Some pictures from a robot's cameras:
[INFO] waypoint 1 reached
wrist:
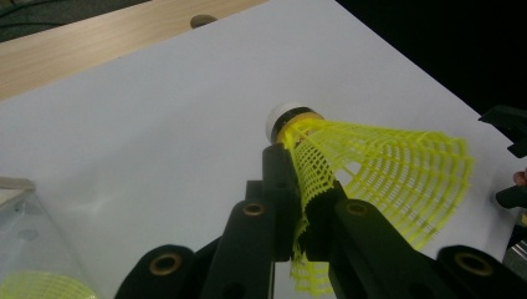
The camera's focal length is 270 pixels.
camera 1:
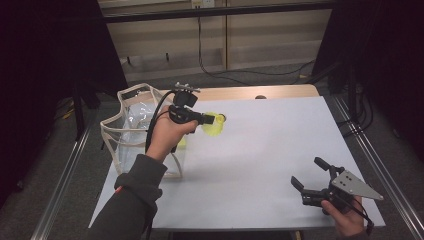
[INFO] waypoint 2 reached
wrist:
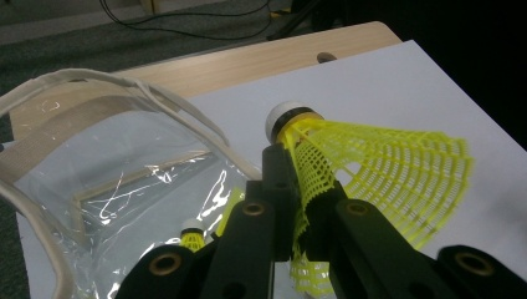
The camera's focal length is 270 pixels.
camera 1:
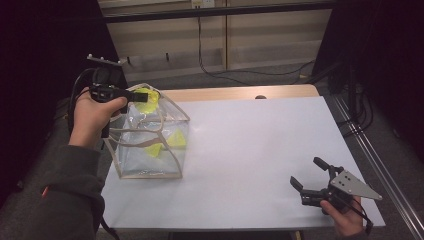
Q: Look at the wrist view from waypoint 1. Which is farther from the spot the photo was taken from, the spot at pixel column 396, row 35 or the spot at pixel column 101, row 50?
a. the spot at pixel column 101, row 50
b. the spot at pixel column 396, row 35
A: b. the spot at pixel column 396, row 35
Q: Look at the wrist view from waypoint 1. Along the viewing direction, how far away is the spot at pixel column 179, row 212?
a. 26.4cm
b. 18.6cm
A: a. 26.4cm
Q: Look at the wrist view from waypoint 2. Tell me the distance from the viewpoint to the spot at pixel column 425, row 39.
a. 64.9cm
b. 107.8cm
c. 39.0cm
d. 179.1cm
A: b. 107.8cm
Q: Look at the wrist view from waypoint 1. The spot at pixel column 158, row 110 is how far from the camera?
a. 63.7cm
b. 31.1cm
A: b. 31.1cm
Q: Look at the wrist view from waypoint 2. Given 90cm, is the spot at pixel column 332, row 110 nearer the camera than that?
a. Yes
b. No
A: a. Yes
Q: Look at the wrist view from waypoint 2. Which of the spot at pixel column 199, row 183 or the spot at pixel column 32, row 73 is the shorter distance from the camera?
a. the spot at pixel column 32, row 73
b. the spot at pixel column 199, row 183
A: b. the spot at pixel column 199, row 183
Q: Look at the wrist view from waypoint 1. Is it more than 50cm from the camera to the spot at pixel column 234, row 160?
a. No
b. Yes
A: a. No
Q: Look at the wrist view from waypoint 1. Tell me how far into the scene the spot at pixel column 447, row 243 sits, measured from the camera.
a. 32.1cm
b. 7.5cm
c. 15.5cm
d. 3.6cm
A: a. 32.1cm
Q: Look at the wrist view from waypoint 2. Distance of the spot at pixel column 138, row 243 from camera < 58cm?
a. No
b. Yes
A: b. Yes
